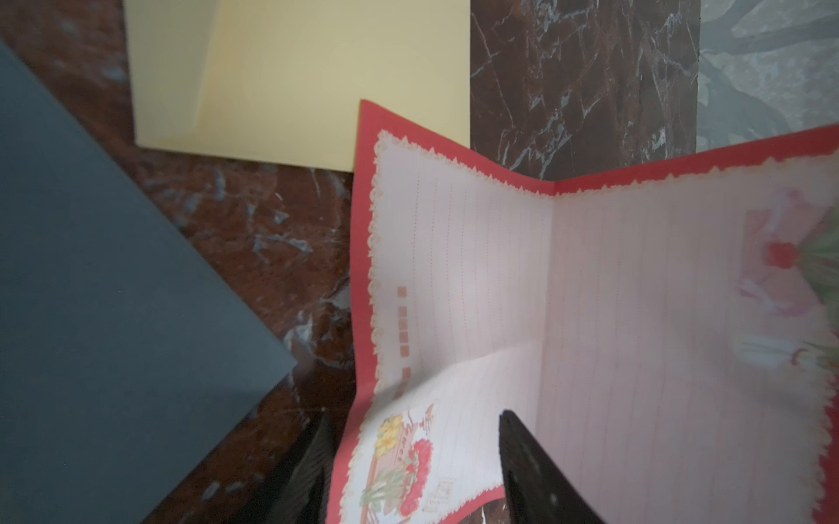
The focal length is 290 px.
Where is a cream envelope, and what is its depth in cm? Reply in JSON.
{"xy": [254, 75], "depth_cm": 7.9}
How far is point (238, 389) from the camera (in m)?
0.082
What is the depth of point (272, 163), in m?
0.084
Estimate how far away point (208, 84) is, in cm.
7.3
